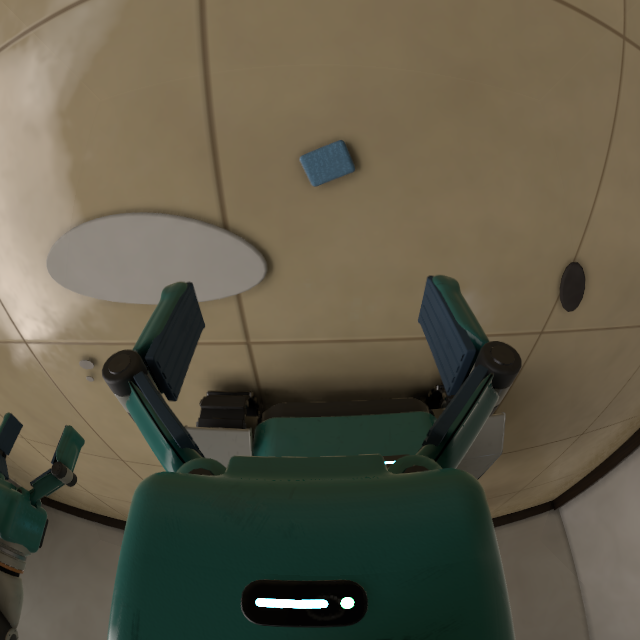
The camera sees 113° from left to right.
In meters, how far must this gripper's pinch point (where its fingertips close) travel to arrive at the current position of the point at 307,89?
0.25

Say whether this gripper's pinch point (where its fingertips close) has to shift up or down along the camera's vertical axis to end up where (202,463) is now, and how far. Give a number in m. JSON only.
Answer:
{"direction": "down", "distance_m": 0.042}

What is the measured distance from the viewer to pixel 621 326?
48.5 cm

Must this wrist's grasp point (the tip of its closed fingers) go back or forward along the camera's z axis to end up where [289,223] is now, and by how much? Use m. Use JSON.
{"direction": "forward", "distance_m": 0.224}

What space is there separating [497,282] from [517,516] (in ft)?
6.03

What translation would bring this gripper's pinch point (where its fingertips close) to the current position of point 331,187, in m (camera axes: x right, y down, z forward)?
(0.017, -0.135, 0.197)

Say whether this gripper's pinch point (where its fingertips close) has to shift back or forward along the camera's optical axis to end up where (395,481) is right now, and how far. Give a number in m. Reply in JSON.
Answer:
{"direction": "back", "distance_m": 0.083}

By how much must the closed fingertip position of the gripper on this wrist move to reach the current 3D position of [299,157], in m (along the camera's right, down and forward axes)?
(-0.017, -0.161, 0.174)

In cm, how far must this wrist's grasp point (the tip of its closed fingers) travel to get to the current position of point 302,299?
29.6

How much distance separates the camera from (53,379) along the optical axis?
0.55 metres

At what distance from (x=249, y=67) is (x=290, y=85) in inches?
1.79

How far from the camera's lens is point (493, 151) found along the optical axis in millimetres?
298

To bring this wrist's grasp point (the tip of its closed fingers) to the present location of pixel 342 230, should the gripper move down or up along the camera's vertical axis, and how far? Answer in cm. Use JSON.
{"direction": "up", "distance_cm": 9.5}

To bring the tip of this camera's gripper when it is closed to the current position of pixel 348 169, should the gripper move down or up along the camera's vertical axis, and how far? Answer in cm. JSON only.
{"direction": "up", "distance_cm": 14.7}

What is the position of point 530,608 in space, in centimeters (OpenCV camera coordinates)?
(114.5, 157.0, 99.7)

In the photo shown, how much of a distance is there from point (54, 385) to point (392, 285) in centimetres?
74.9

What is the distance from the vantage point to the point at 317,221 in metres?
0.36

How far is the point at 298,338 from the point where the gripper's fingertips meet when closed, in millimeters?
343

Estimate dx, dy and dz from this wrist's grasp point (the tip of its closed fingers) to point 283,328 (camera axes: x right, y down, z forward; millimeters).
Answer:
(-48, 21, 327)

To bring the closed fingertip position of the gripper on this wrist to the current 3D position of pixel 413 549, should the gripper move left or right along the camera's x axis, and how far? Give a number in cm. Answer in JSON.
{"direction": "right", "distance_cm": 1.9}
